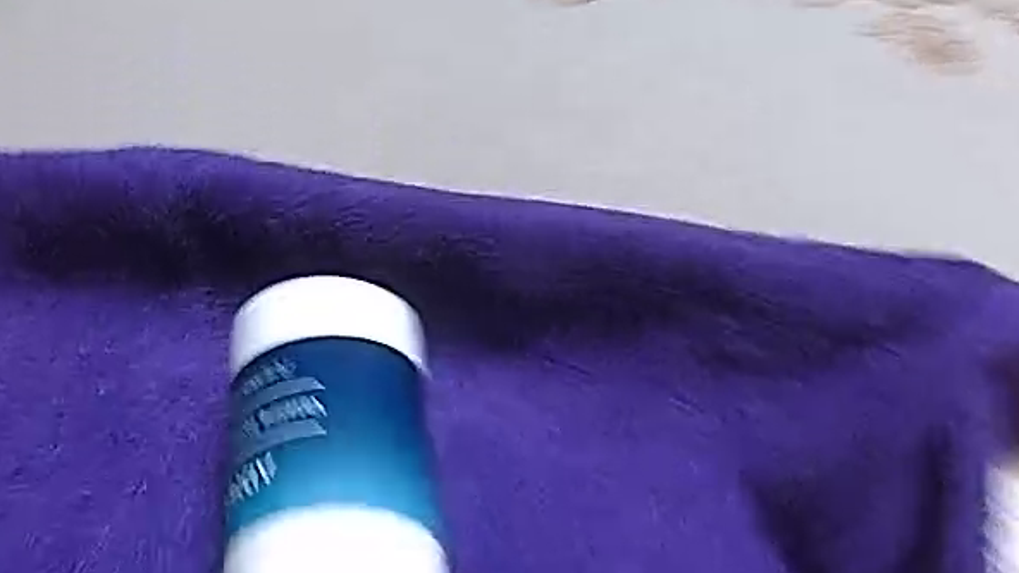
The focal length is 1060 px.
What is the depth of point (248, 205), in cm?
20.6
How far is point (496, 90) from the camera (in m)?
0.27
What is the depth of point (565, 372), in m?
0.20
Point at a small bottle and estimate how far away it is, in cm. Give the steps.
Position in the image: (334, 529)
Opposite edges: (225, 519), (438, 506)
Size in the image = sqrt((438 - 225)**2 + (519 - 506)**2) = 213 px
Physical size ~ 3.3 cm
Depth = focal length * physical size / size in the image = 1060 * 3.3 / 213 = 16.4 cm
